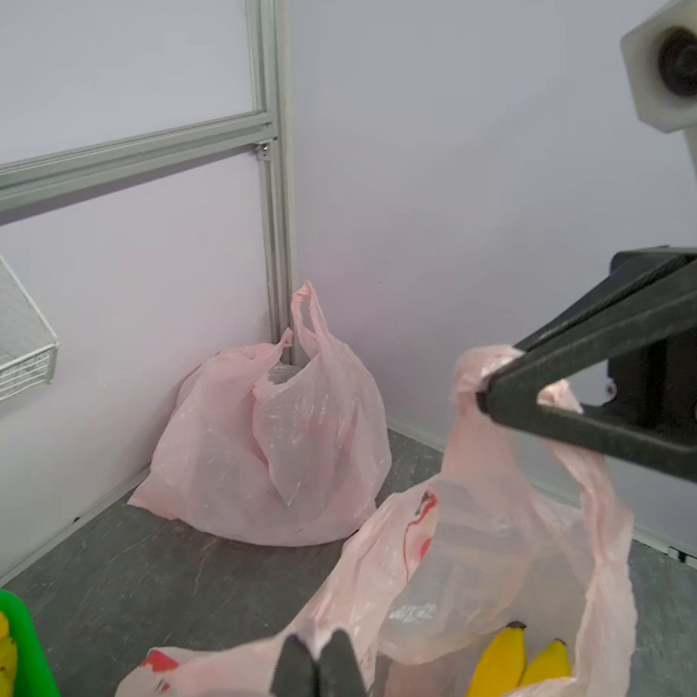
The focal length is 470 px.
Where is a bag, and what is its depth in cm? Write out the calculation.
Location: (273, 456)
Edge pixels: (235, 540), (330, 333)
Size in pixels = sqrt((330 - 235)^2 + (540 - 333)^2) = 228 px
Physical size: about 31.2 cm
Distance = focal length * physical size / size in pixels = 470 * 31.2 / 228 = 64.3 cm
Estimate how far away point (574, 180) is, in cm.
51.7
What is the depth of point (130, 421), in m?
0.67
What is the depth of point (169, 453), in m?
0.56
